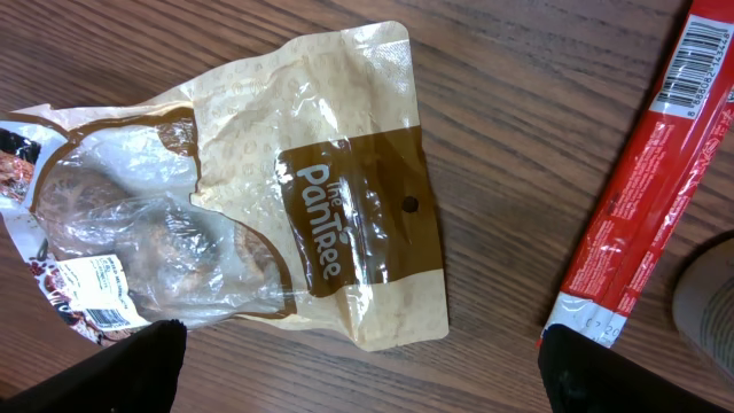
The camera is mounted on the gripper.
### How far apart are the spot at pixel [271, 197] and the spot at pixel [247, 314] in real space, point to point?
2.8 in

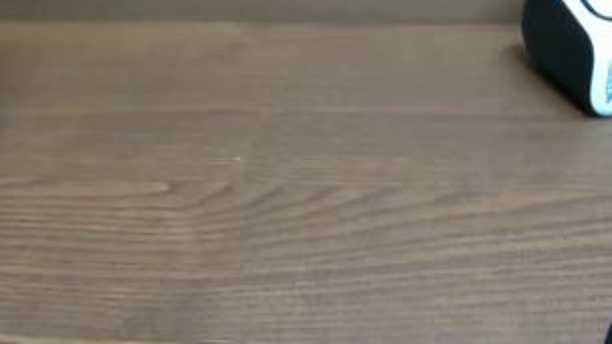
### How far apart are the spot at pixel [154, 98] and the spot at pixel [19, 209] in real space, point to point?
5.8 in

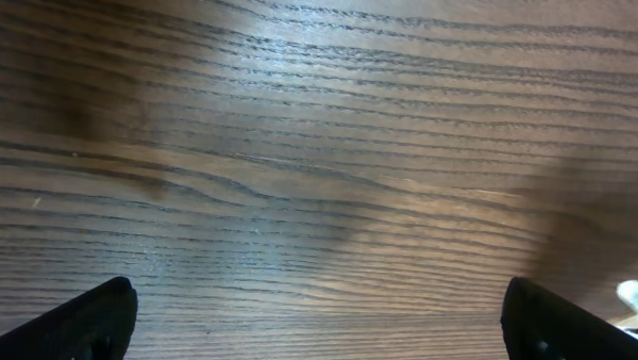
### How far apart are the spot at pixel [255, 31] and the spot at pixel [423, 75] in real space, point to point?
2.5 in

